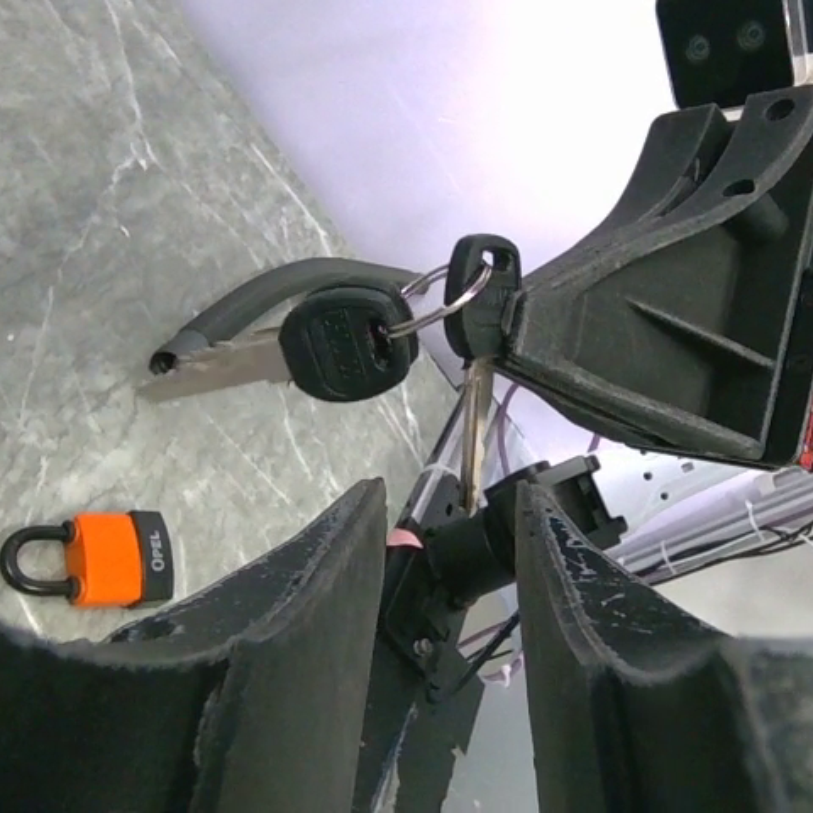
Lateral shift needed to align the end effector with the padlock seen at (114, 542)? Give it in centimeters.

left 16.4

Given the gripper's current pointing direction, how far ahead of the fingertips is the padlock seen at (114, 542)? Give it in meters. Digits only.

0.083

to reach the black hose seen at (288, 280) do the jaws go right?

No.

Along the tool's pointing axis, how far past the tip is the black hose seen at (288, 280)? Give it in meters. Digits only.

0.349

